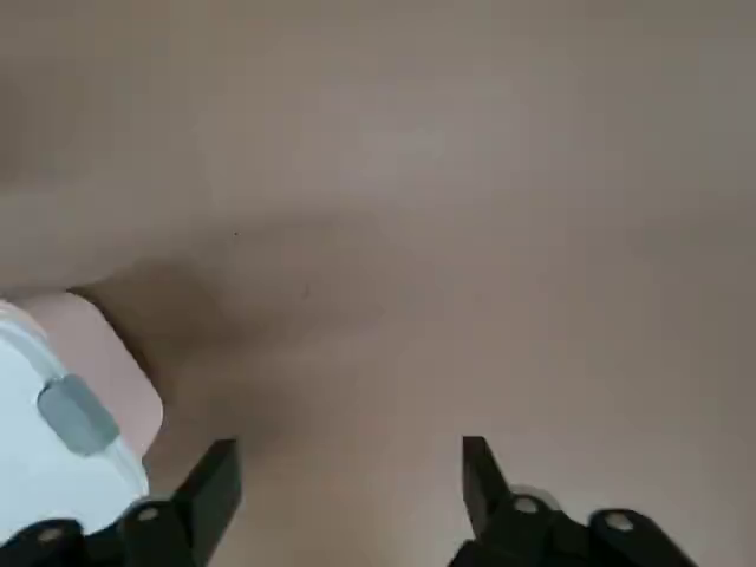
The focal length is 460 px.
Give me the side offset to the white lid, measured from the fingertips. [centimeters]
left by 26.4 cm
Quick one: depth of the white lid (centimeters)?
37.4 cm
